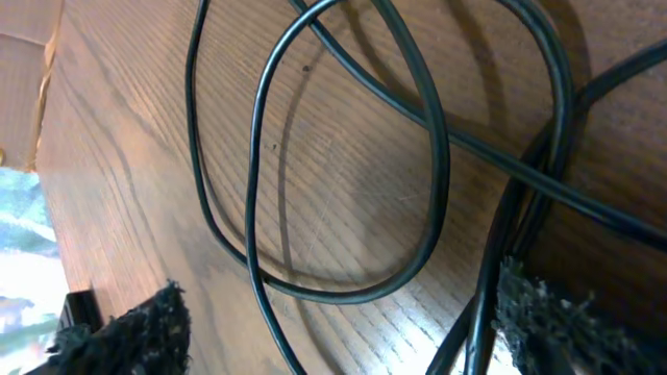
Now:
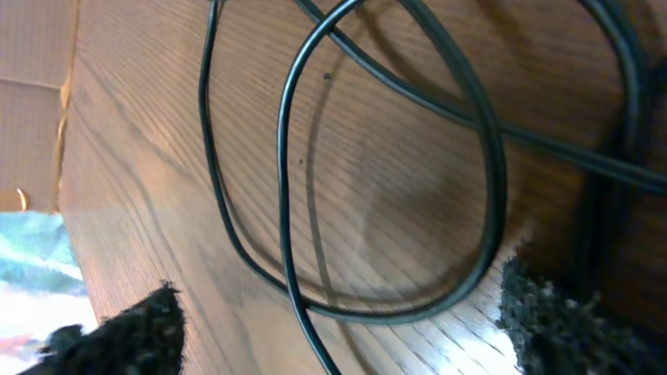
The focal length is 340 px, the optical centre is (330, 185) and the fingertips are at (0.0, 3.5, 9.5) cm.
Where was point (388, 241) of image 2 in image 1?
[344, 228]
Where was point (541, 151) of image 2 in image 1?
[480, 155]
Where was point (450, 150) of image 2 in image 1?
[406, 150]
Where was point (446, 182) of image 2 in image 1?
[400, 181]
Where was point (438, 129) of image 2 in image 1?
[398, 130]
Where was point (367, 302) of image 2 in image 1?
[320, 282]
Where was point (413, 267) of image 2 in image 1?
[363, 253]
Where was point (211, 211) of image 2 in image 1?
[187, 186]
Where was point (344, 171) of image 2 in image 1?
[312, 159]
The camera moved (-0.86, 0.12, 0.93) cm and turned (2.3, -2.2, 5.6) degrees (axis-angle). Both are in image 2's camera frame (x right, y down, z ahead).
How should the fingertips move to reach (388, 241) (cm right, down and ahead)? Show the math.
In image 1: (344, 228)
Lens distortion: small
With the camera's turn undone = (344, 228) rotated by (-2.3, 2.2, -5.6) degrees = (362, 240)
Parallax in x = 362 - 388 = -26 px
Pixels from centre = 362 - 330 = 32 px
Depth = (focal length * move right - pixels from centre * move ahead) / parallax = (340 * (-0.86) - 32 * 0.93) / (-26) = (-292.4 - 29.76) / (-26) = -322.16 / (-26) = 12.4 cm
Right of the camera = (x - centre x) * depth / focal length = (388 - 330) * 12.4 / 340 = 2.1 cm
Down from the camera = (y - centre y) * depth / focal length = (241 - 185) * 12.4 / 340 = 2.0 cm
From the fingertips = (right, down, depth) - fingertips = (2.1, 2.0, 12.4) - (0.0, 3.5, 9.5) = (2.1, -1.5, 2.9) cm
Is that point where the fingertips would close? no
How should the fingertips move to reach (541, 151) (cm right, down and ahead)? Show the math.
In image 1: (480, 155)
Lens distortion: small
With the camera's turn undone = (480, 155) rotated by (-2.3, 2.2, -5.6) degrees = (492, 153)
Parallax in x = 492 - 541 = -49 px
Pixels from centre = 492 - 330 = 162 px
Depth = (focal length * move right - pixels from centre * move ahead) / parallax = (340 * (-0.86) - 162 * 0.93) / (-49) = (-292.4 - 150.66) / (-49) = -443.06 / (-49) = 9.0 cm
Right of the camera = (x - centre x) * depth / focal length = (541 - 330) * 9.0 / 340 = 5.6 cm
Down from the camera = (y - centre y) * depth / focal length = (151 - 185) * 9.0 / 340 = -0.9 cm
From the fingertips = (right, down, depth) - fingertips = (5.6, -0.9, 9.0) - (0.0, 3.5, 9.5) = (5.6, -4.4, -0.5) cm
Is that point where the fingertips would close? no
